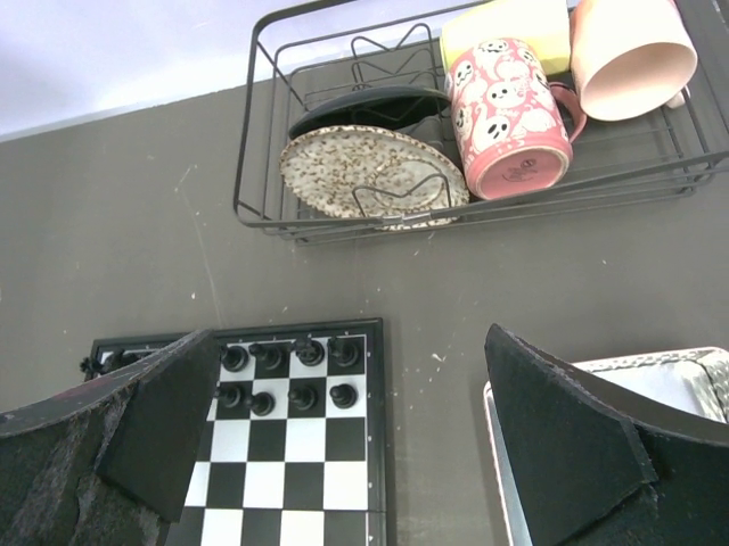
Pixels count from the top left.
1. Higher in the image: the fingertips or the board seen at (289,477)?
In the image, the fingertips appear higher than the board seen at (289,477).
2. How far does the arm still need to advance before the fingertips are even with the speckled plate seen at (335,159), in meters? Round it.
0.24m.
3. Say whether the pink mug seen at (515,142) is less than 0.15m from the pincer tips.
No.
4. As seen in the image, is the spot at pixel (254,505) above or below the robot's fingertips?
The spot at pixel (254,505) appears below the robot's fingertips in the image.
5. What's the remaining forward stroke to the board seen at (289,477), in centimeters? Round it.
Approximately 3cm.
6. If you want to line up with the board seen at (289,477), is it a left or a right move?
left
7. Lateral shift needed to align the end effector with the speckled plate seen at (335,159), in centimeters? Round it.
My estimate is 2cm left.
